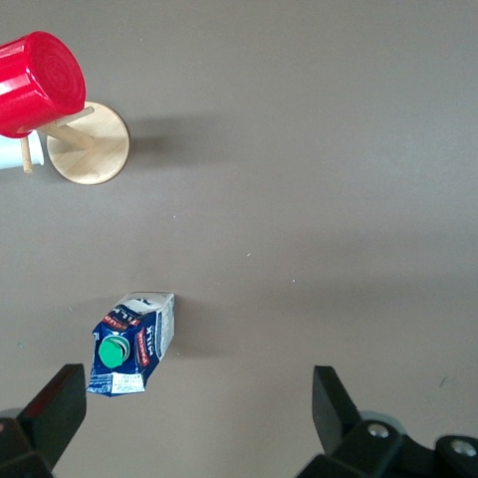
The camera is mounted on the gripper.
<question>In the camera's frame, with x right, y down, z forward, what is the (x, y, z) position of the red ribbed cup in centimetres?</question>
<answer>(-15.4, -12.5, 29.6)</answer>
